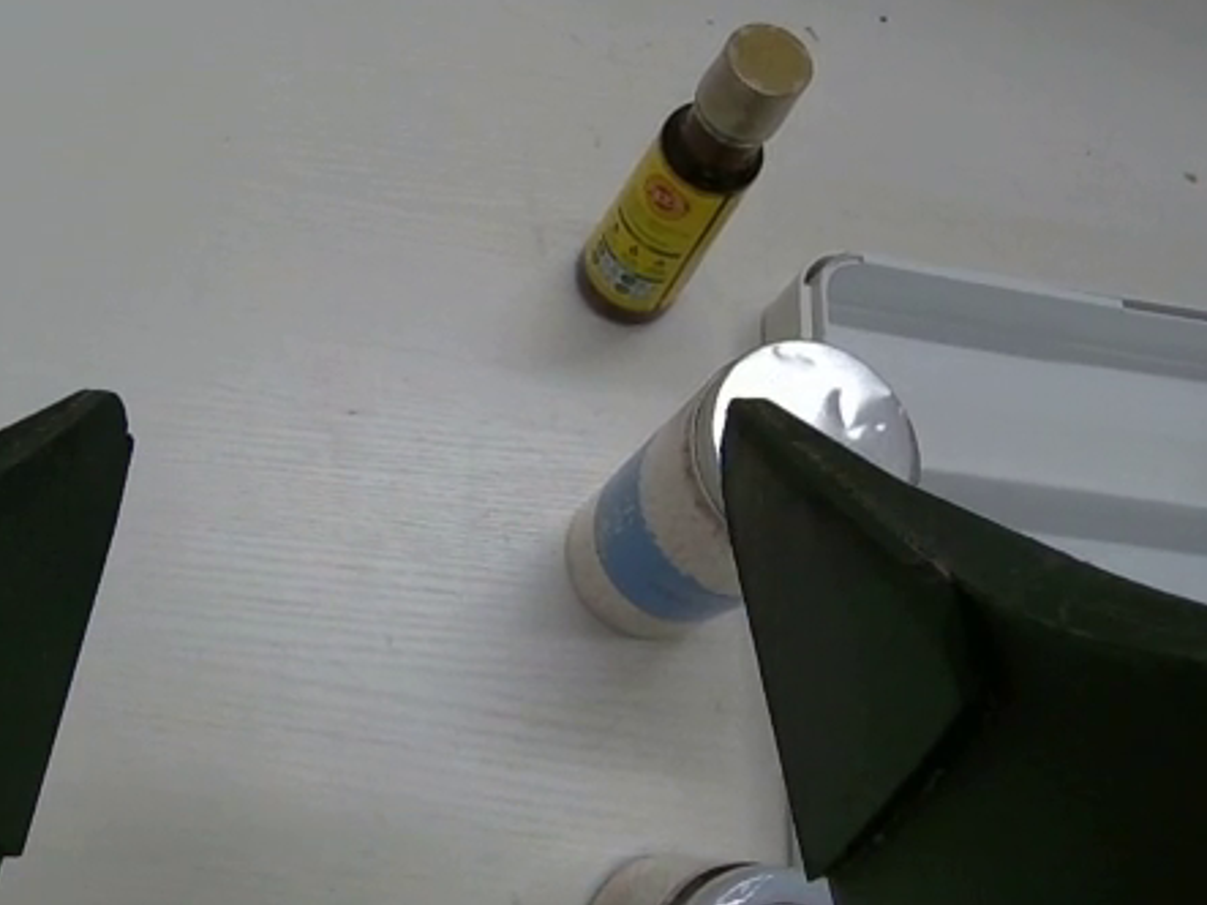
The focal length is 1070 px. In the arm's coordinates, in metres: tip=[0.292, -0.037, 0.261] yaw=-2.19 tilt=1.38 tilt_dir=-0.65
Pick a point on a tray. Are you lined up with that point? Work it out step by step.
Tray: at (1159, 440)
Where the gripper would land, going straight down: (308, 682)
Offset right in the picture ≈ 0.357 m
Offset up in the picture ≈ 0.109 m
Picture right, in the arm's axes = (cos(yaw), sin(yaw)) = (cos(-2.19), sin(-2.19)) = (-0.580, -0.814)
Picture up, in the arm's axes = (-sin(yaw), cos(yaw)) = (0.814, -0.580)
Move = offset right × picture right + offset up × picture up = 0.357 × (-0.580, -0.814) + 0.109 × (0.814, -0.580) = (-0.118, -0.354) m
Target = tip + move = (0.292, -0.037) + (-0.118, -0.354) = (0.174, -0.391) m
Length of the move = √((-0.118)² + (-0.354)²) = 0.373 m
Lined up (within 0.02 m)? 0.373 ≥ 0.02, so no
